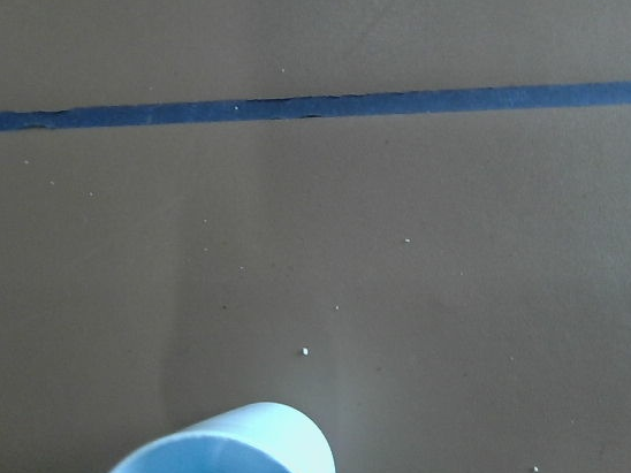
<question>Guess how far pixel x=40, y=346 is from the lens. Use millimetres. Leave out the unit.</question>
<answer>250</answer>
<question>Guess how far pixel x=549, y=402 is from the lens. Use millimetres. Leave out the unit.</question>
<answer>221</answer>
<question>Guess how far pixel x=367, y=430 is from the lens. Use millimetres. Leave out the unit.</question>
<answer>229</answer>
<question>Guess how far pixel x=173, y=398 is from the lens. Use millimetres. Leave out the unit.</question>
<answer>241</answer>
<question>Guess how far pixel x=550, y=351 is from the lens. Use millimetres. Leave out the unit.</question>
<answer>222</answer>
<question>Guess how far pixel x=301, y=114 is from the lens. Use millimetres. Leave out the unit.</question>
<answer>241</answer>
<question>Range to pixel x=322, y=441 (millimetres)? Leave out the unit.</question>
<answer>222</answer>
